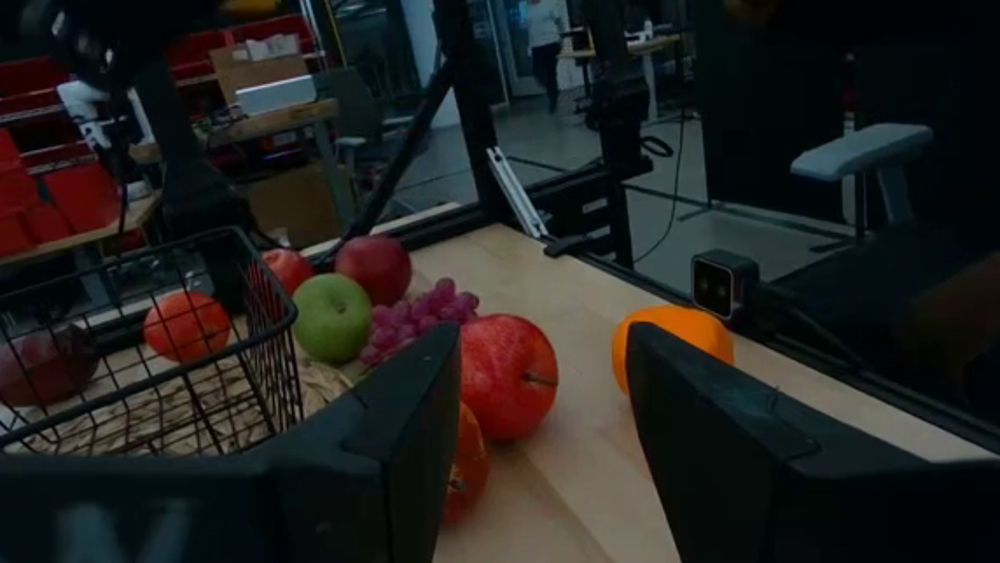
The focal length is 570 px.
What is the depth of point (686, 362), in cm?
8.6
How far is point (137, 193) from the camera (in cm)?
249.3
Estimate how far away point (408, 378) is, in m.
0.079
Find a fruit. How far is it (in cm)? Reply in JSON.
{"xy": [511, 376], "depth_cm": 35.6}
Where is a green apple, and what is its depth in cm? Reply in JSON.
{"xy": [333, 301], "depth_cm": 51.2}
